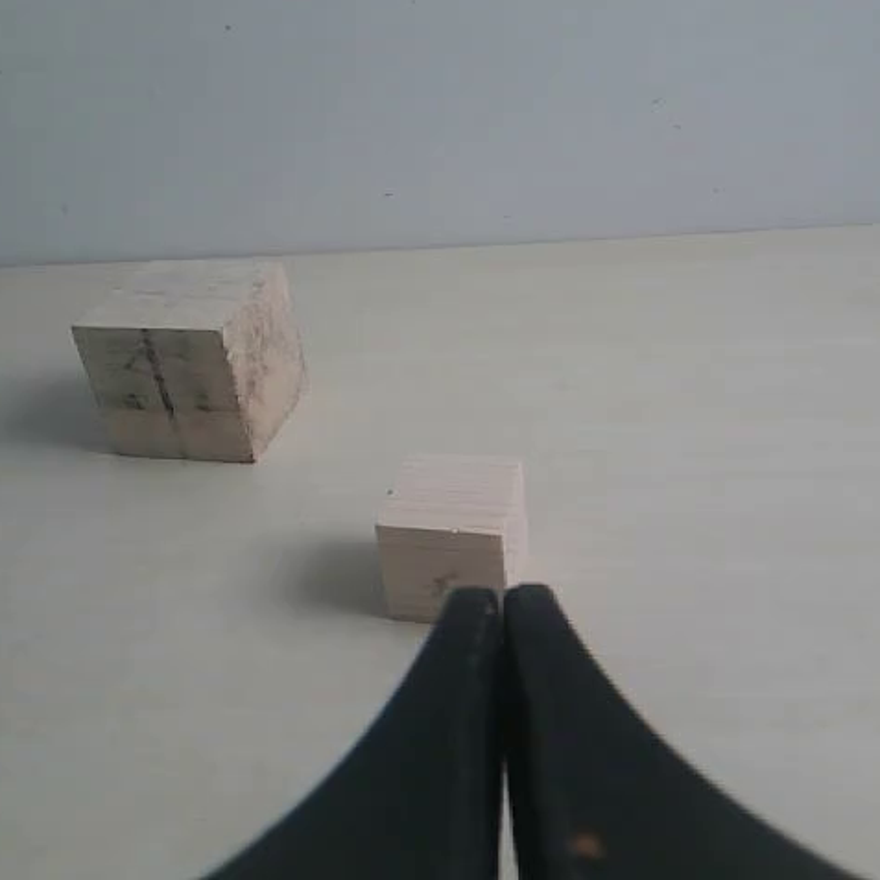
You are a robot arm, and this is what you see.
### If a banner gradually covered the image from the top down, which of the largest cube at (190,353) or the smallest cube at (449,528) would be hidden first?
the largest cube

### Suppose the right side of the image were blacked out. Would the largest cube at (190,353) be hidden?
no

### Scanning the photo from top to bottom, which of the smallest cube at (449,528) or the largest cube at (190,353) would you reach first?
the largest cube

